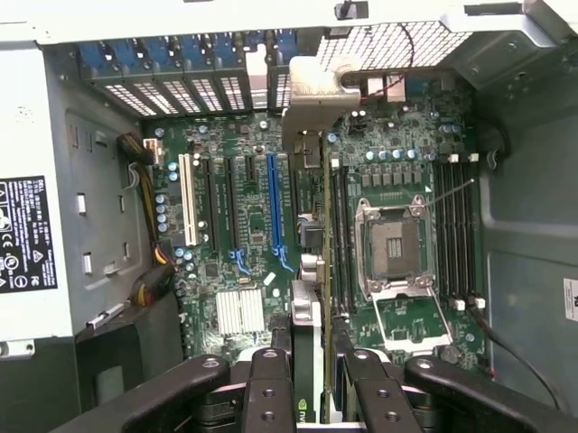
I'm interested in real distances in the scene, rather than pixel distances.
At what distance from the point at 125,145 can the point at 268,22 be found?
0.485 ft

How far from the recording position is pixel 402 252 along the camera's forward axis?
0.354 meters

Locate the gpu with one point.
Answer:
[325,262]

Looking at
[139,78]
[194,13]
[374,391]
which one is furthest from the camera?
[139,78]

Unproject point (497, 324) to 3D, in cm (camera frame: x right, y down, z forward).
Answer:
(20.7, 10.2, 34.8)

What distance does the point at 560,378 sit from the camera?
10.72 inches

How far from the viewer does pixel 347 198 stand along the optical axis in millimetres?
350

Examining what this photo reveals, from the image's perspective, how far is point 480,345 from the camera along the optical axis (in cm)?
36.4

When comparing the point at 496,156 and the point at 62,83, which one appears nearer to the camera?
the point at 62,83

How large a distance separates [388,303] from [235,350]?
16.0 cm

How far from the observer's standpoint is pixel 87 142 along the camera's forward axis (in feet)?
0.780

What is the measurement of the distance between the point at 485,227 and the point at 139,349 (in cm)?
33.0

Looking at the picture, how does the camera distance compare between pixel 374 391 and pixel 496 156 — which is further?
pixel 496 156

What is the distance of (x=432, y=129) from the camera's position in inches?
13.91

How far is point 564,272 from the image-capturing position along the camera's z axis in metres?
0.264

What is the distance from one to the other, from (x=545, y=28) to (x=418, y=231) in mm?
191

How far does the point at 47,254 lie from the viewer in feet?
0.653

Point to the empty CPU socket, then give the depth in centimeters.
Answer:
(396,246), 35.4 centimeters

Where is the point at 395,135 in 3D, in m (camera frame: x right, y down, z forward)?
(0.106, -0.085, 0.352)
